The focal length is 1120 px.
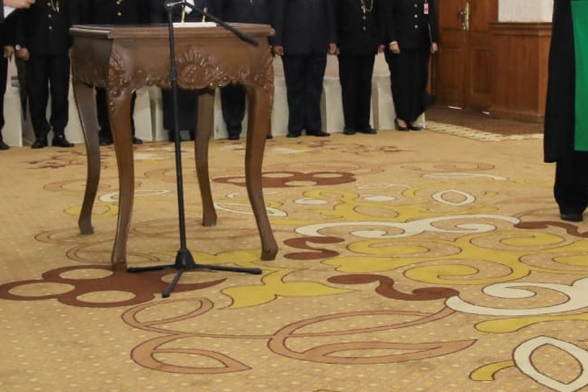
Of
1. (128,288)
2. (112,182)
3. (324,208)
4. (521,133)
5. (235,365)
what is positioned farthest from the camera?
(521,133)

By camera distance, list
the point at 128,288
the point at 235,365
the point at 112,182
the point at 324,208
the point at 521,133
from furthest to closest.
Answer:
the point at 521,133
the point at 112,182
the point at 324,208
the point at 128,288
the point at 235,365

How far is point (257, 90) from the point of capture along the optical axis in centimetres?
435

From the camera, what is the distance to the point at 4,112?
8629 millimetres

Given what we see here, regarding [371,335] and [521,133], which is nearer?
[371,335]

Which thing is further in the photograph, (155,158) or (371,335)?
(155,158)

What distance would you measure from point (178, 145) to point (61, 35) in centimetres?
506

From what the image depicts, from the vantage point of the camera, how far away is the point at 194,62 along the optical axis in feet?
13.6

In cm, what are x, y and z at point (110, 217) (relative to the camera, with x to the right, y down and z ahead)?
(-88, 10, 542)

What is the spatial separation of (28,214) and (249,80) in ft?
5.79

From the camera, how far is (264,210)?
14.6 feet

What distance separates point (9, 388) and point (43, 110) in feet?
19.5

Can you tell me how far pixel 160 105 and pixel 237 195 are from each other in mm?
3190

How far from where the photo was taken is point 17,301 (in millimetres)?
3830

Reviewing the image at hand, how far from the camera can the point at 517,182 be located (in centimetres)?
627

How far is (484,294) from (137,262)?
55.1 inches

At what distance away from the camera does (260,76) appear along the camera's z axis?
433 cm

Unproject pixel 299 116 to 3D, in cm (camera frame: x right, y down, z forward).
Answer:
(4, -66, 924)

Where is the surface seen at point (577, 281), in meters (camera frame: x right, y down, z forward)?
(0.99, 0.30, 3.91)

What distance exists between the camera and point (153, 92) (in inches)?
355

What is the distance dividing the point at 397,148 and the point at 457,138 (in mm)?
787

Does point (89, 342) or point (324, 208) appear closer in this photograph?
point (89, 342)

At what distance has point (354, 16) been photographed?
930 centimetres
